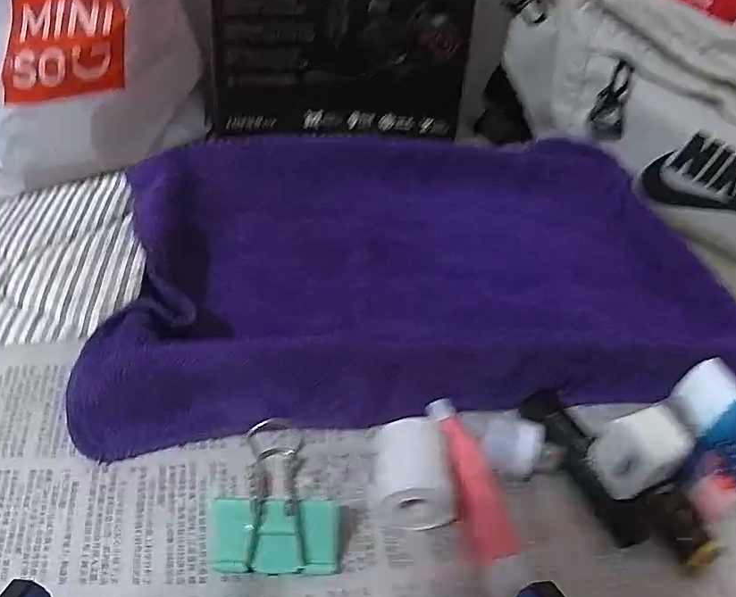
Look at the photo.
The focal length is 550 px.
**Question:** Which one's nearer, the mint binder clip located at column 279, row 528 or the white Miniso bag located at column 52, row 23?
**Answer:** The mint binder clip.

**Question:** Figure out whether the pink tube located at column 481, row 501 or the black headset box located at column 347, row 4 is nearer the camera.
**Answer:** The pink tube.

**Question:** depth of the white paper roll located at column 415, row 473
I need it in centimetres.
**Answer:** 17.7 cm.

